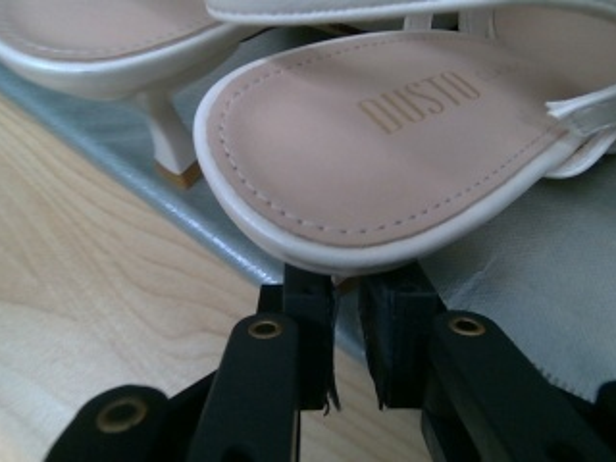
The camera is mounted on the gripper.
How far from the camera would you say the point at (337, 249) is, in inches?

About 2.7 inches from the camera.

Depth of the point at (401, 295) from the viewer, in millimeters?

Close to 73 millimeters.

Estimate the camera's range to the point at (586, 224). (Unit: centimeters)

The point at (586, 224) sits about 13.4 centimeters away.

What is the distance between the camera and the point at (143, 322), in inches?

Maybe 5.5 inches.

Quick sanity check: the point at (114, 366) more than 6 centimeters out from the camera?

Yes

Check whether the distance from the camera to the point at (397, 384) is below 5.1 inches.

Yes

